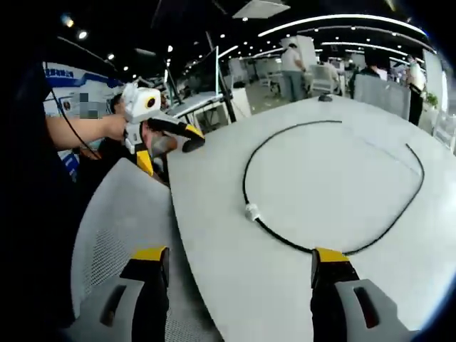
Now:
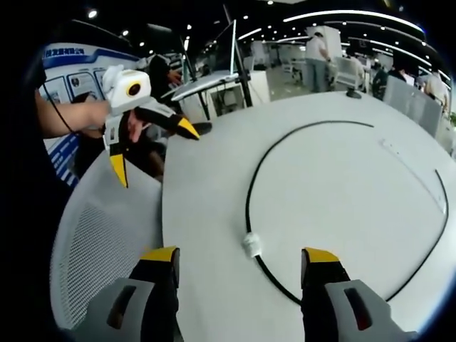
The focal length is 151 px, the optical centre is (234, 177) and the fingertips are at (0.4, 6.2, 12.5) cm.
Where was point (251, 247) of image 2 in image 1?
[251, 213]
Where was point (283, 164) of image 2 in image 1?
[269, 161]
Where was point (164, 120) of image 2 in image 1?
[173, 126]
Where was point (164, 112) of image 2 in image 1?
[172, 120]
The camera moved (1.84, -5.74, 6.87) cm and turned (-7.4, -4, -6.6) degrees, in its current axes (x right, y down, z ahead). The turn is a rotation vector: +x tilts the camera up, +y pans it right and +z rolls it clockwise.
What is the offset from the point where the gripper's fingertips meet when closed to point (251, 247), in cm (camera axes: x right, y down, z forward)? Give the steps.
In image 1: (251, 213)
Lens distortion: too large to triangulate
Depth by eye ≈ 17.9 cm
Right of the camera ≈ 2.2 cm
Down from the camera ≈ 9.1 cm
From the fingertips = (right, down, depth) - fingertips = (2.2, 9.1, 17.9) - (0.4, 6.2, 12.5) = (1.8, 2.9, 5.4) cm
If I closed now, would that point be between the fingertips? no
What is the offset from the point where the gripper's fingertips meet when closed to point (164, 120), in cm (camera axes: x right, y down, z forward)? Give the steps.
In image 1: (173, 126)
Lens distortion: too large to triangulate
Depth by eye ≈ 23.3 cm
Right of the camera ≈ -12.5 cm
Down from the camera ≈ -10.2 cm
From the fingertips = (right, down, depth) - fingertips = (-12.5, -10.2, 23.3) - (0.4, 6.2, 12.5) = (-12.9, -16.4, 10.8) cm
If I closed now, would that point be between the fingertips? no
